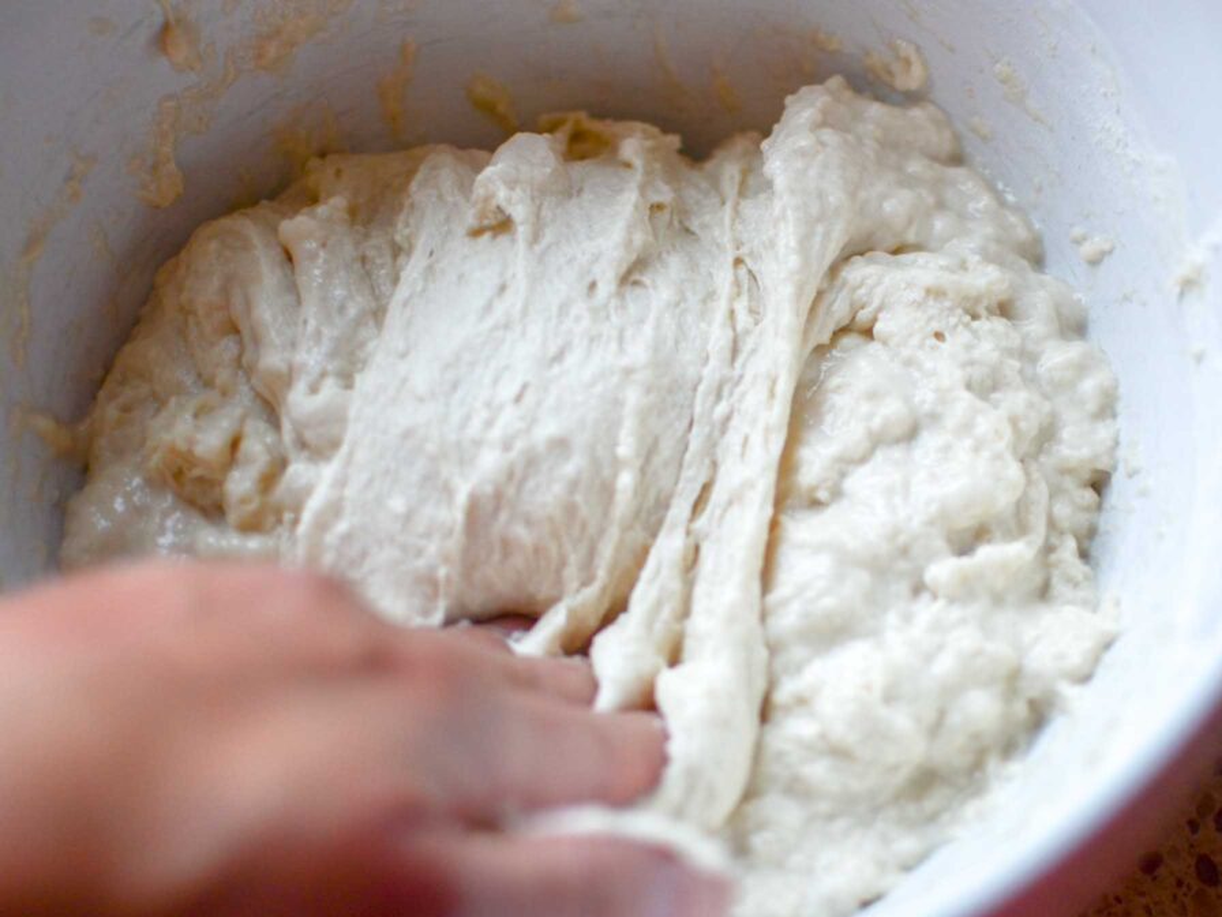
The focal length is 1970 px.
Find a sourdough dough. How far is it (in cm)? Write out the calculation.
Pixel: (666, 456)
Opposite edges: (156, 296), (1110, 624)
Apparent span = √((1110 - 156)² + (624 - 296)²) = 1009 px
Physical span ≈ 22.0 cm
Distance from the camera = focal length · physical span / apparent span = 1970 · 22.0 / 1009 = 43.0 cm
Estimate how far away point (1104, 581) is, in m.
0.423
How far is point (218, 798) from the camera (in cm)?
31.2
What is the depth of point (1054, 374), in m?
0.437
